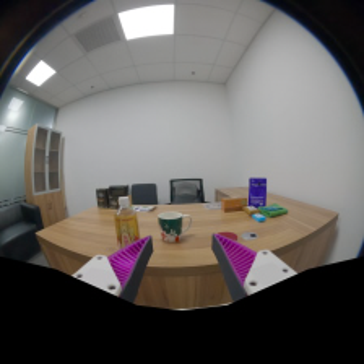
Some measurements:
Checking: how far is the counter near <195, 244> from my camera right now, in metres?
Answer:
That's 0.45m.
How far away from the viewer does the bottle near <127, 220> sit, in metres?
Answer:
Roughly 0.35m.
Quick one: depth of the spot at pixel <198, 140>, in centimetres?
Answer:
The spot at pixel <198, 140> sits about 210cm away.
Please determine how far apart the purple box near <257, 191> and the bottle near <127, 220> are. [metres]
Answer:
About 0.76m apart.
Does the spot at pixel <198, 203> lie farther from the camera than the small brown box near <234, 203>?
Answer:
Yes.
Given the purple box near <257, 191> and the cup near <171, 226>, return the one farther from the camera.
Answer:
The purple box lies farther out.
